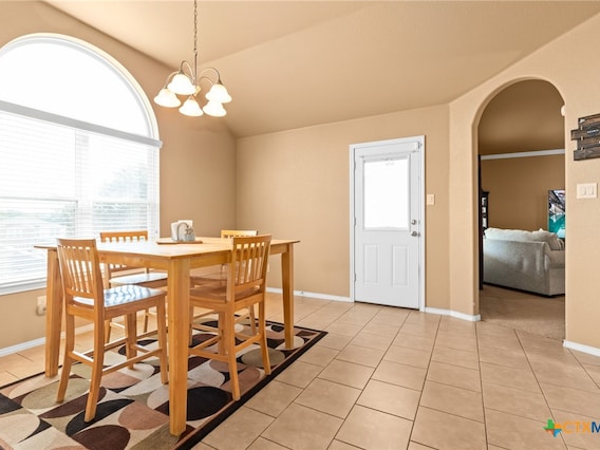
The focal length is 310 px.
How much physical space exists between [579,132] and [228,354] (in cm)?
323

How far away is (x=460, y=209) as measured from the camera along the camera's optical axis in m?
3.52

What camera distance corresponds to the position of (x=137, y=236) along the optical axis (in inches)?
114

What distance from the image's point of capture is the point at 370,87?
140 inches

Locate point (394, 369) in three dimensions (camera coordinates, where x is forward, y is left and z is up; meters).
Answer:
(2.28, -0.69, -1.06)

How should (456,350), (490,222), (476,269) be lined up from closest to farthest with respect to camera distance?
(456,350) < (476,269) < (490,222)

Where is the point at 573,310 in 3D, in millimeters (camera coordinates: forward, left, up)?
(2667, -2316, -722)

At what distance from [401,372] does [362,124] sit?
3.03m

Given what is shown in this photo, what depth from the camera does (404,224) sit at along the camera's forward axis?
3.91 m

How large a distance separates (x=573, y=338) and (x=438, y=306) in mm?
1229

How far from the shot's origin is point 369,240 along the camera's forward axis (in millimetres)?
4099

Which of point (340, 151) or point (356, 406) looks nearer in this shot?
point (356, 406)

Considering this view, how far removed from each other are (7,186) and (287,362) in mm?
2622

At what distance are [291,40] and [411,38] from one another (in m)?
1.15

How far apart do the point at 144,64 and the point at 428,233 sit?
12.5 feet

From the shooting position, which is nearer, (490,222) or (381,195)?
(381,195)

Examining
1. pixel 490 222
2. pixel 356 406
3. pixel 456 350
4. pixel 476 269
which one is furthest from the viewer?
pixel 490 222

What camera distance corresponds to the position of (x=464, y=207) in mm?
3469

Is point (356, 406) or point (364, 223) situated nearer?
point (356, 406)

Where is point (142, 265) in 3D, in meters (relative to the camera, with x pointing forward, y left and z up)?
(1.77, 0.91, -0.23)

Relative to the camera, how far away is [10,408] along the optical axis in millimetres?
1744

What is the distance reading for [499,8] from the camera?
248 cm

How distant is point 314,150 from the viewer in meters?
4.41
